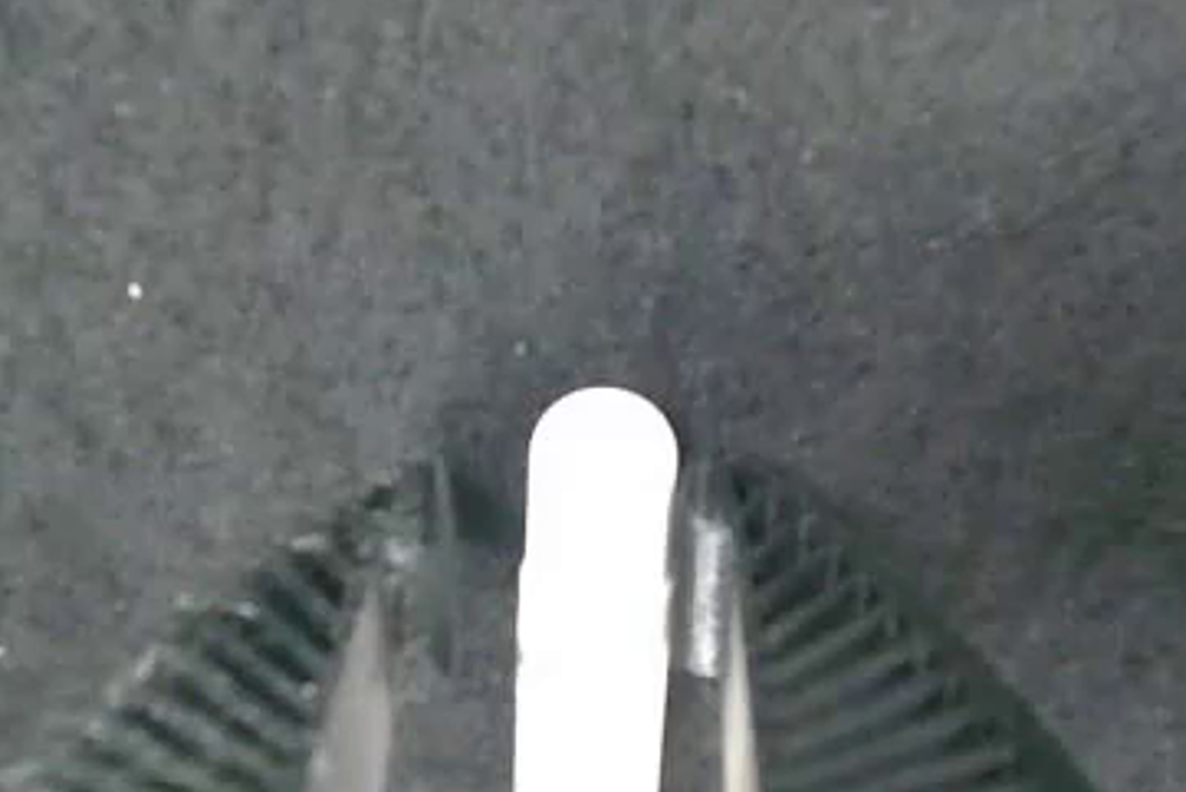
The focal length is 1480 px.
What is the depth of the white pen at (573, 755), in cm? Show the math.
Physical span ~ 1.2 cm
Edges: (514, 755), (661, 755)
Span in pixels = 661 - 514 = 147 px
Depth = focal length * physical span / span in pixels = 1480 * 1.2 / 147 = 12.1 cm
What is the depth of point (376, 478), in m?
0.12
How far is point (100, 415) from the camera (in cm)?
12.3
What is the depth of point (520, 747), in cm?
12.6
